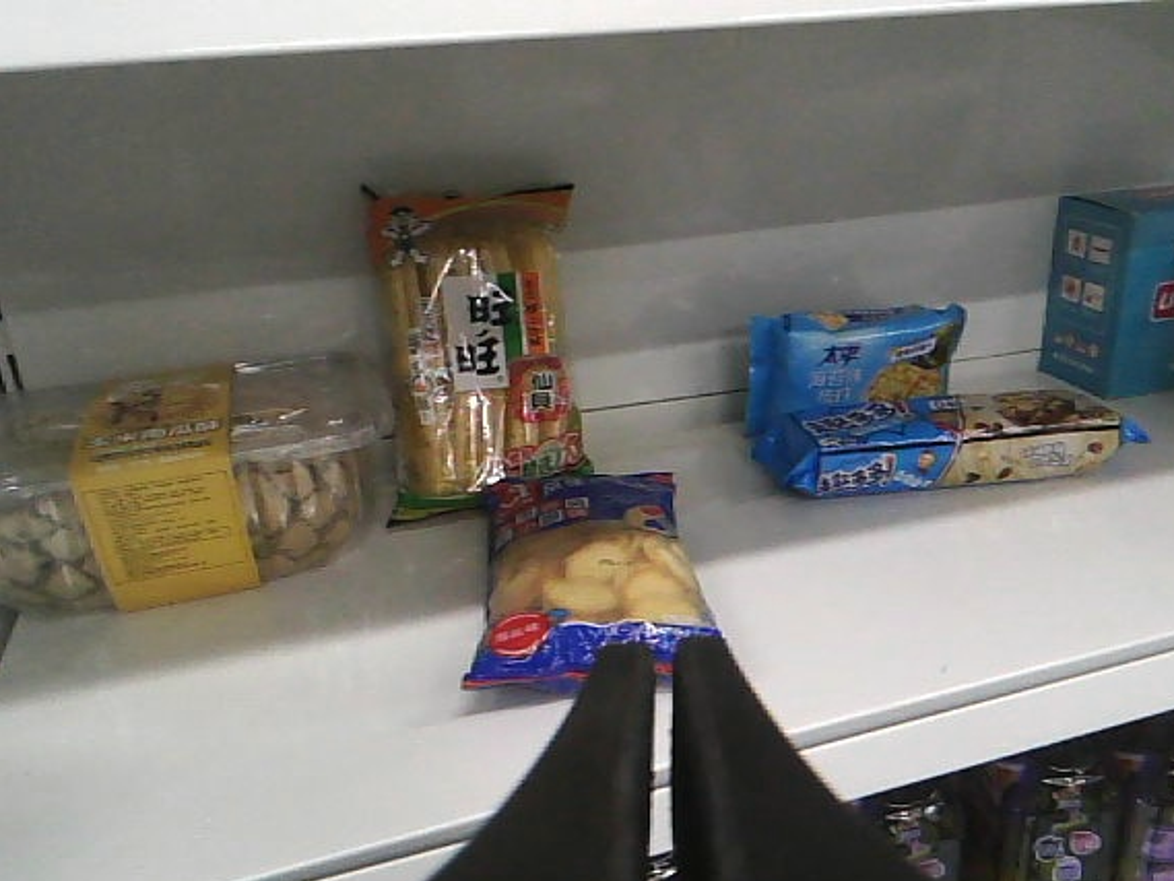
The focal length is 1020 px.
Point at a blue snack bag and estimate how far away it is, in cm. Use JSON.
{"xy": [855, 355], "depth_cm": 70.1}
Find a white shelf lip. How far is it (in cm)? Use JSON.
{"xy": [75, 31], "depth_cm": 26.2}
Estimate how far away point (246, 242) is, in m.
0.629
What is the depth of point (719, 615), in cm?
52.9
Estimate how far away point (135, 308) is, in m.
0.626
